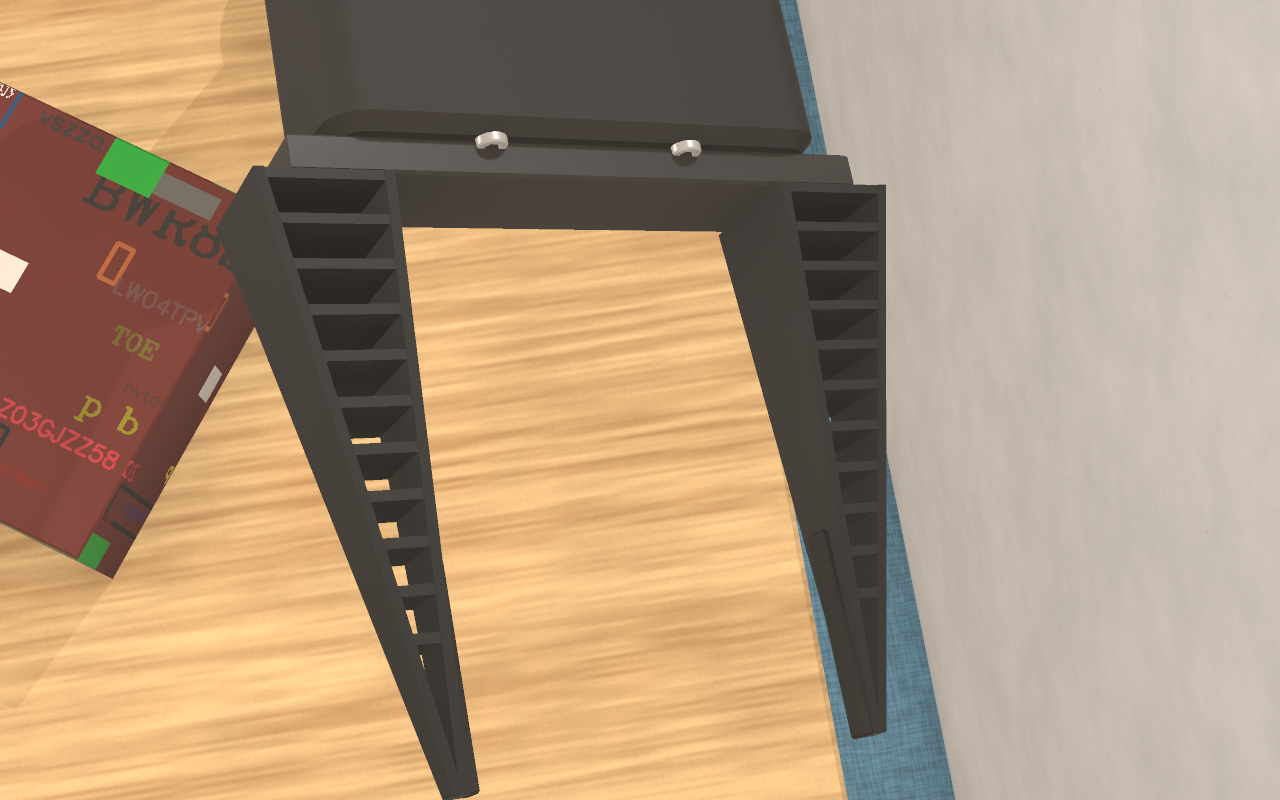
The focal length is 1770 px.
The surface at 434,414 and the surface at 401,437 are 14.2 in apart.
The surface at 415,675 appears at a camera distance of 9.5 in.
The range from the camera to the surface at 720,265 is 24.8 in.
When the surface at 547,604 and the surface at 278,289 are compared by camera distance, the farther is the surface at 547,604.
Of the surface at 401,437 and the surface at 434,414, the lower depth value goes to the surface at 401,437.
